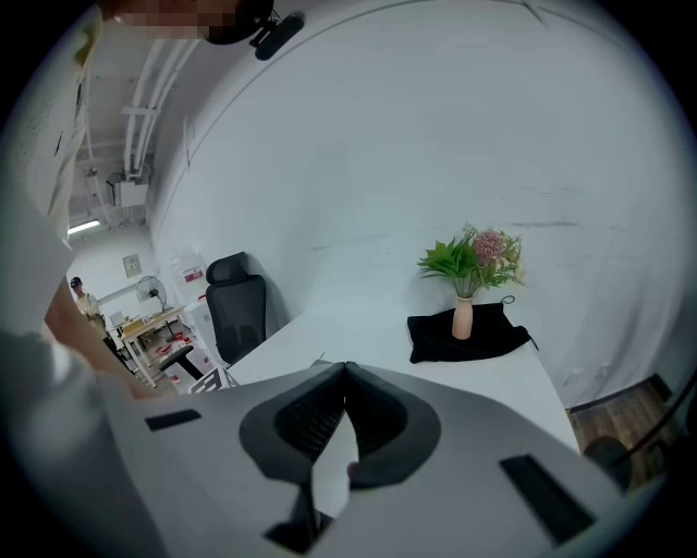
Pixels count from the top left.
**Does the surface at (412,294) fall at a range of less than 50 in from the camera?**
Yes

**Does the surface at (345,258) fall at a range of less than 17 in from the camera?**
No

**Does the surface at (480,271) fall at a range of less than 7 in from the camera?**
No

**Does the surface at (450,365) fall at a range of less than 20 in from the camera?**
Yes

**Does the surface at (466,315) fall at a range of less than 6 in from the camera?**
No

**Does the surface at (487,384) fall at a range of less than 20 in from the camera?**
Yes

